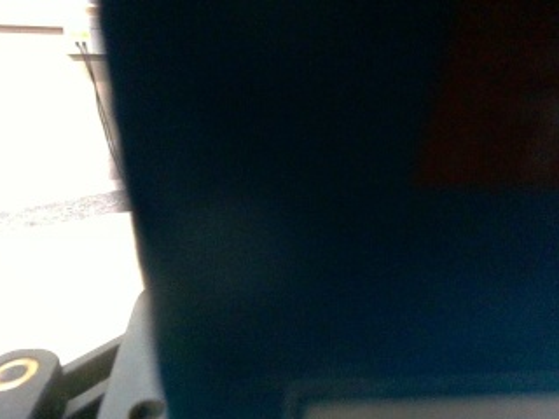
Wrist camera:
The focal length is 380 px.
What's the distance to the surface at (60,42) from the camera position, in centimetres? ~129 centimeters
So how far away from us is the surface at (116,241) in this picture, in centimetres? ~46 centimeters
Is the surface at (6,199) less than 74 centimeters away from where the picture was taken? (Y/N) N
Does the surface at (20,269) fall at a range of less than 100 centimeters from the camera? (Y/N) Y
